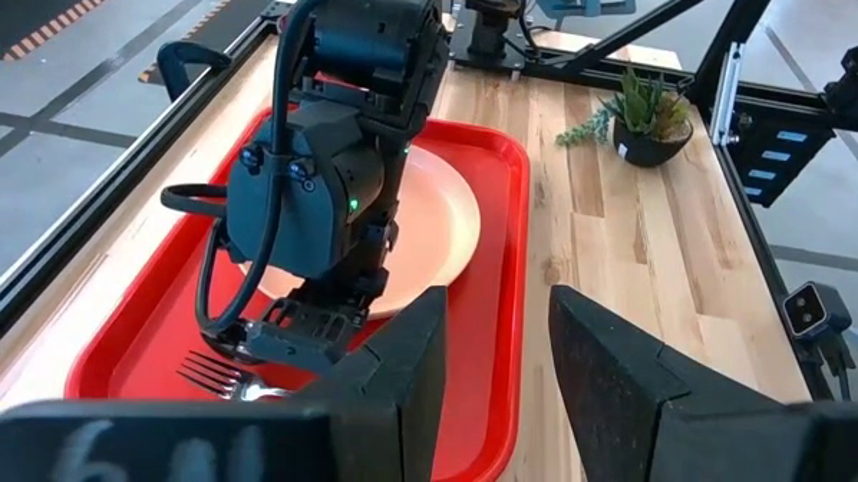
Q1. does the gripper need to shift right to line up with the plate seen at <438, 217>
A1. No

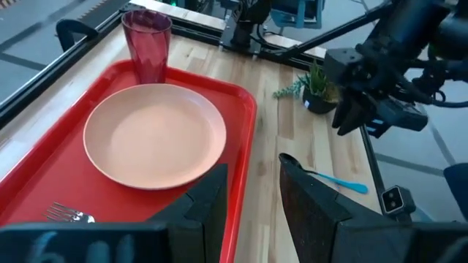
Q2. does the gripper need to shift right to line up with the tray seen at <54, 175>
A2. No

